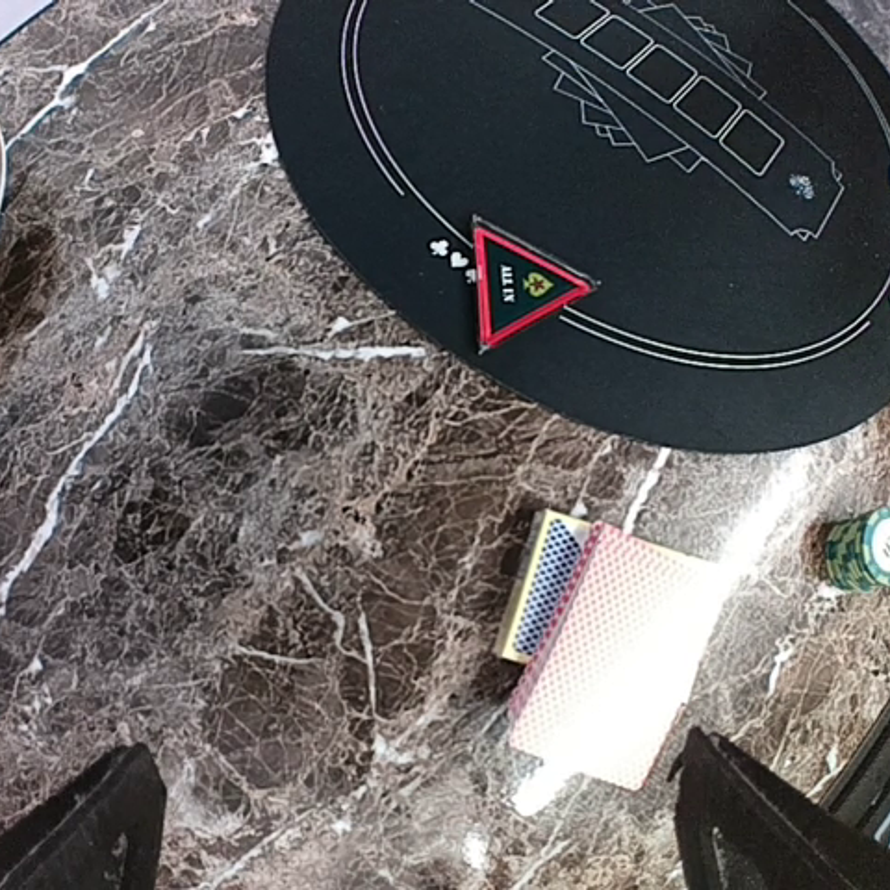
With depth held fixed, what translation aligns the gripper with the red-edged triangular marker at pixel 525,286 in millimeters? 54 mm to the right / 38 mm up.
From the wrist camera's point of view, how high or low is the black disc at pixel 694,149 relative to the gripper's aim in millimeters? 117 mm up.
Which way is the black disc at pixel 694,149, left or right of the gripper jaws? Right.
Compute the depth of the black disc at pixel 694,149 in camera coordinates. Report lengths in millimeters. 320 mm.
